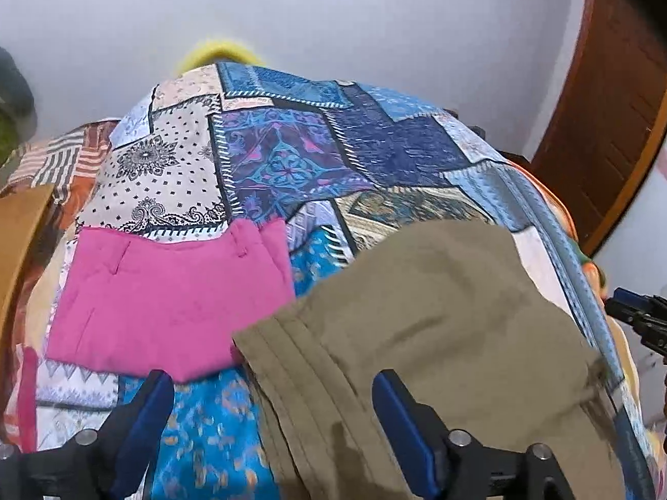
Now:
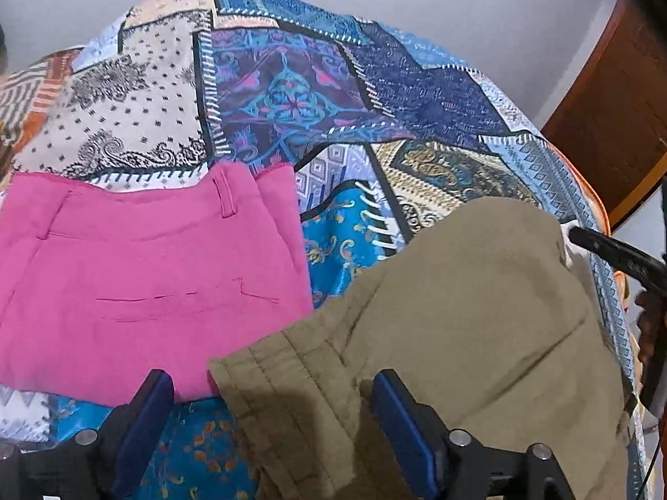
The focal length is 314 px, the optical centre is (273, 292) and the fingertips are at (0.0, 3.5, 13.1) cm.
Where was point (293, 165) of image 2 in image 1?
[285, 219]
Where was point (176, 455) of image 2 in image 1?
[210, 406]
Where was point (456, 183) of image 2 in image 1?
[395, 217]
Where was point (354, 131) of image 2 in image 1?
[328, 189]
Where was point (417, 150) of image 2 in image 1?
[369, 198]
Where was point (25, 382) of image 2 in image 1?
[102, 366]
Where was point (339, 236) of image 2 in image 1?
[311, 262]
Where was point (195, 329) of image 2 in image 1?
[222, 327]
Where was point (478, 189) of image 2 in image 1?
[416, 218]
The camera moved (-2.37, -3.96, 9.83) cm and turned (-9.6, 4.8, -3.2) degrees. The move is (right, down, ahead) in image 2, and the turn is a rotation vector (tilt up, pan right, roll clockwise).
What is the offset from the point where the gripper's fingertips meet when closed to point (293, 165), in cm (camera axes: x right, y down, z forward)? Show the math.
Same point in image 1: (285, 219)
Lens distortion: small
With the camera's turn undone = (285, 219) rotated by (9.6, -4.8, 3.2) degrees = (264, 161)
Shift in x = 264 - 293 = -29 px
Pixels from centre = 264 - 273 = -9 px
Depth = (focal length * move right - pixels from centre * move ahead) / shift = (314 * (-2.37) - (-9) * 9.83) / (-29) = (-744.18 - (-88.47)) / (-29) = -655.71 / (-29) = 22.6 cm
Right of the camera: about 1.6 cm
Down from the camera: about -9.7 cm
Offset = (right, down, depth) - fingertips = (1.6, -9.7, 22.6) - (0.0, 3.5, 13.1) = (1.6, -13.2, 9.5) cm
Between the fingers? no
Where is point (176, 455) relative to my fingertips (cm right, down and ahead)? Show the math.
Same point in image 1: (210, 406)
Lens distortion: too large to triangulate
Depth by eye: about 14.7 cm
Right of the camera: about -5.2 cm
Down from the camera: about 8.9 cm
Offset = (right, down, depth) - fingertips = (-5.2, 8.9, 14.7) - (0.0, 3.5, 13.1) = (-5.2, 5.4, 1.6) cm
Between the fingers? no
